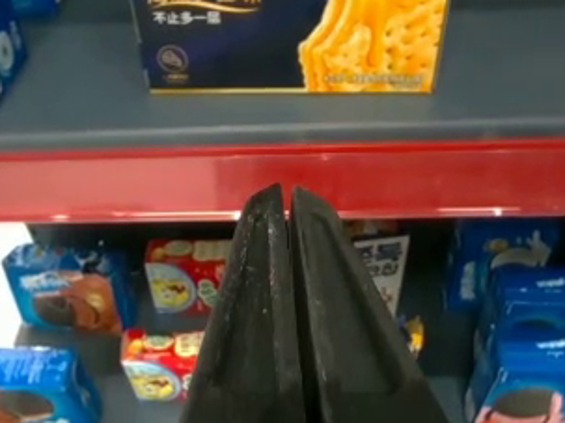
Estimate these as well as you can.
point column 413, row 54 or point column 532, row 0 nearer to camera
=> Going with point column 413, row 54.
Tell me if point column 472, row 40 is farther away than point column 15, row 271.
=> no
Looking at this photo, is point column 353, row 179 farther from the camera than point column 496, row 23?
=> no
is the camera less than 60 centimetres away from point column 211, row 30
=> yes
what's the real distance point column 353, row 179 to point column 413, row 54
=> Best guess: 6.4 centimetres.
What is the true 3D distance from point column 15, row 271 to point column 211, row 30?
=> 49.5 centimetres
